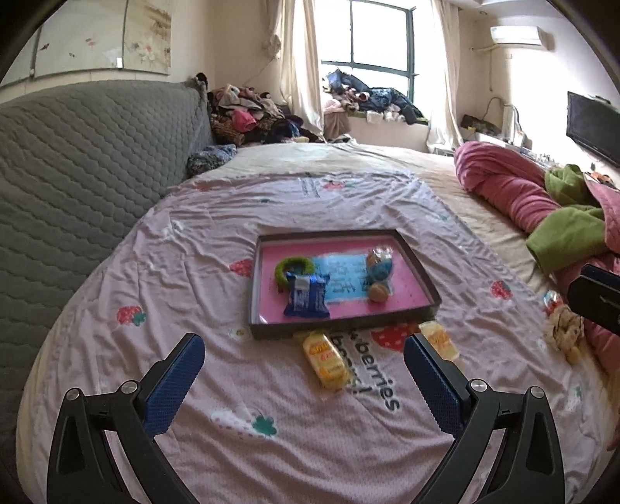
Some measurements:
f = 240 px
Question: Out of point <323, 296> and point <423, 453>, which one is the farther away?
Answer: point <323, 296>

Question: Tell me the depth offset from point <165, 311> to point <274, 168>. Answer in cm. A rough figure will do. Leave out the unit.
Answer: 64

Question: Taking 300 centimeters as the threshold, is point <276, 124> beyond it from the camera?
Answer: No.

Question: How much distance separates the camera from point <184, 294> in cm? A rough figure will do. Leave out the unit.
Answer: 40

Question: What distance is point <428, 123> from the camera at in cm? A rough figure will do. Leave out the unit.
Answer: 237

